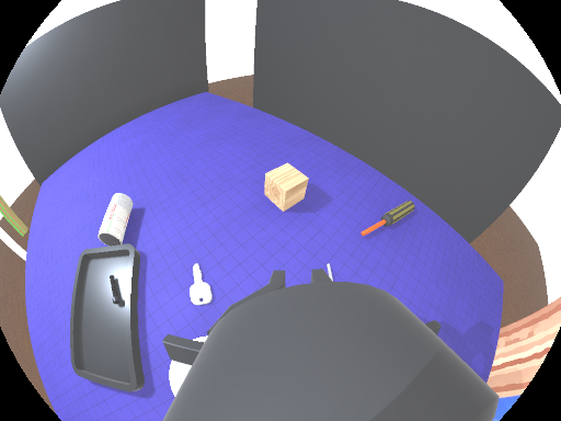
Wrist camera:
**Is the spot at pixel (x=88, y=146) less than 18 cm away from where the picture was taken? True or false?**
False

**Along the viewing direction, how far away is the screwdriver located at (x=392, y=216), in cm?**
~21.0 cm

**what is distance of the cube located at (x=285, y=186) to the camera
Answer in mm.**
~198 mm

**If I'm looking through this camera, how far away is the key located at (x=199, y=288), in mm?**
~153 mm

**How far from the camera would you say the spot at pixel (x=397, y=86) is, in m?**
~0.337 m

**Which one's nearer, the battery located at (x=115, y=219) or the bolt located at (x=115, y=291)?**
The bolt

